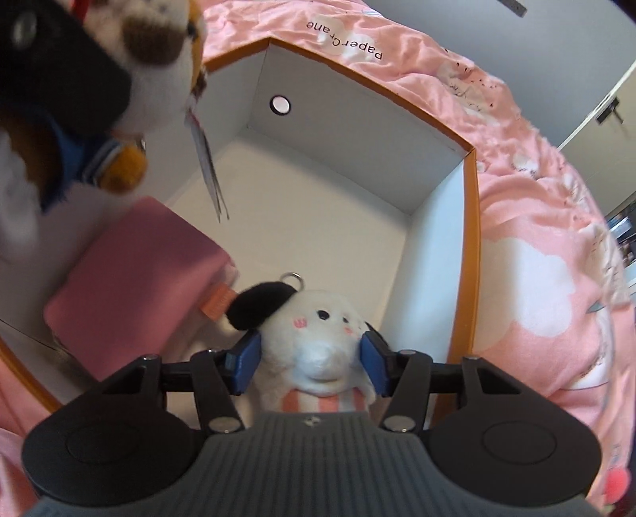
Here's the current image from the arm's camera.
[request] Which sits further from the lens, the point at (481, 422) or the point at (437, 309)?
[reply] The point at (437, 309)
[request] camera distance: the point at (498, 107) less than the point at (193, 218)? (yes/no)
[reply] No
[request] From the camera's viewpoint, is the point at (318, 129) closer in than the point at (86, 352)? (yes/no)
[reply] No
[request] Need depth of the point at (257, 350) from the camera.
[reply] 12.1 centimetres
